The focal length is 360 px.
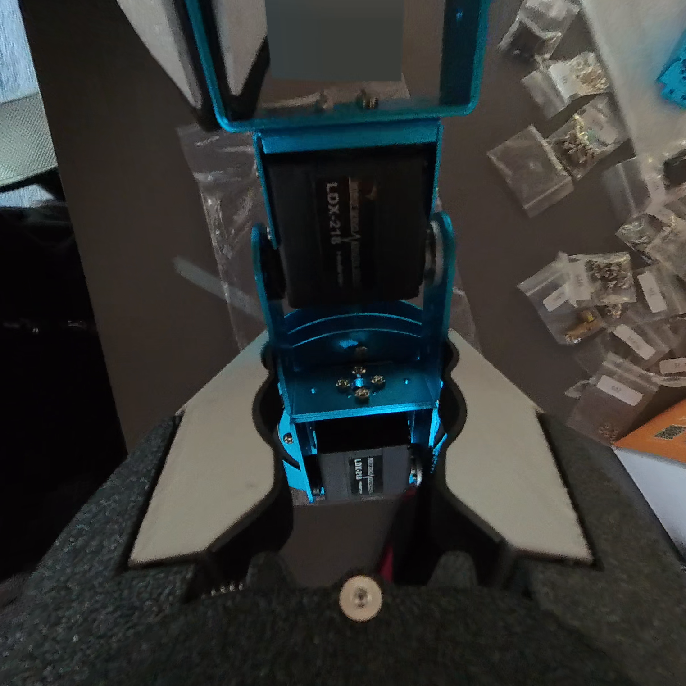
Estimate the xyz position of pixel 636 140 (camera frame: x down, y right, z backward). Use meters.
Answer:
(-0.150, 0.222, -0.270)

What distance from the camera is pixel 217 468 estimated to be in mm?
76

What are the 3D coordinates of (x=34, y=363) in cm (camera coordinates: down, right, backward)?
(2.1, -27.0, -33.8)

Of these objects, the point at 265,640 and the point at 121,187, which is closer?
the point at 265,640

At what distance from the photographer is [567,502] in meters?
0.06

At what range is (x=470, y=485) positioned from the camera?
0.07m

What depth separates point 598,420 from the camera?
25.1 cm

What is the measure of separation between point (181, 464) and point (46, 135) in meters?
0.53

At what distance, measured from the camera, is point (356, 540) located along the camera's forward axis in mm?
257

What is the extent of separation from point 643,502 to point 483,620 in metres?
0.29

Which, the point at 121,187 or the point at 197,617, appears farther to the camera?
the point at 121,187

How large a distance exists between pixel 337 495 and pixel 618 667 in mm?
109

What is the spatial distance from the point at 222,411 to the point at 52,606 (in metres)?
0.05

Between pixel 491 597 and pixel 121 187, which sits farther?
pixel 121 187

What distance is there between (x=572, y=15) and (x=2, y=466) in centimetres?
57.9

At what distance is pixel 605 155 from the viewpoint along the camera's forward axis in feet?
0.90

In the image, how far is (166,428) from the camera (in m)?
0.09

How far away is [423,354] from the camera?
12.3 cm

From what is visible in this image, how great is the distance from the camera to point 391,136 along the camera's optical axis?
0.277 ft

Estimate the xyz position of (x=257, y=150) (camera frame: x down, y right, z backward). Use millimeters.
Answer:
(-43, -19, -87)

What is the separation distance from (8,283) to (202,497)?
1.228 ft
